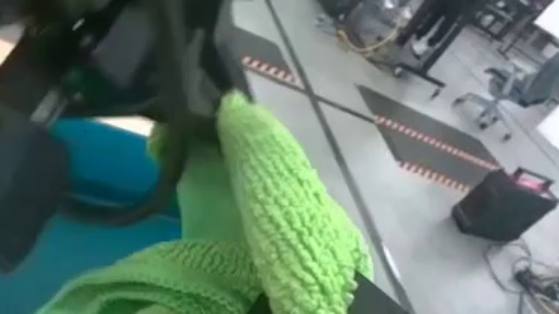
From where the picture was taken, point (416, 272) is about 210.3cm away.
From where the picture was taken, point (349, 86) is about 338.5cm away.
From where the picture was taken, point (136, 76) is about 15.6cm away.
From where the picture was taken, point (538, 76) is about 395.4cm away.
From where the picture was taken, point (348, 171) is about 249.4cm away.
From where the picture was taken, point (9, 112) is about 12.1cm away.
